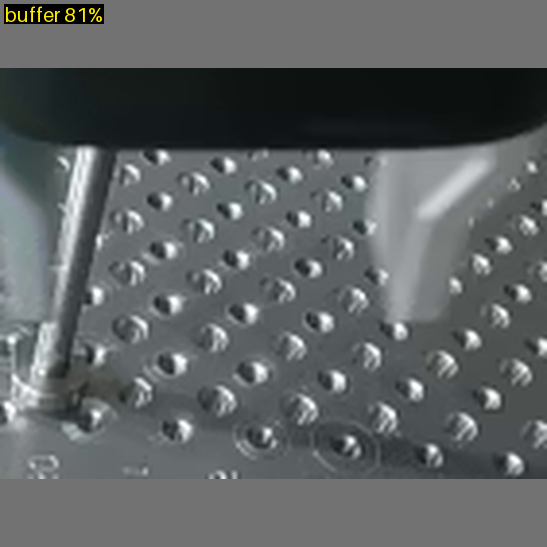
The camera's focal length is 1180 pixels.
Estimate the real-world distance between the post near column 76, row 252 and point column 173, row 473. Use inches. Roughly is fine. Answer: 2 in.
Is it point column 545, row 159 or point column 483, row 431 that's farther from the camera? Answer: Point column 545, row 159.
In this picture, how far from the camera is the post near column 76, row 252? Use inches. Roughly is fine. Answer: 9 in.
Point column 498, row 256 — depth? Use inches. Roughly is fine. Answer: 14 in.
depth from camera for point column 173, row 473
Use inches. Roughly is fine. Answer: 10 in.
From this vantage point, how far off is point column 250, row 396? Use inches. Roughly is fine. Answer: 11 in.
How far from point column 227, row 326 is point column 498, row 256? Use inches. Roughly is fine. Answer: 4 in.
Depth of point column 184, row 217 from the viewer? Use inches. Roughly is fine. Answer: 13 in.
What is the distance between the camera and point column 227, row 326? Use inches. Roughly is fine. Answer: 12 in.
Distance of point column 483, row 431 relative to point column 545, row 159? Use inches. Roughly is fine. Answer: 5 in.
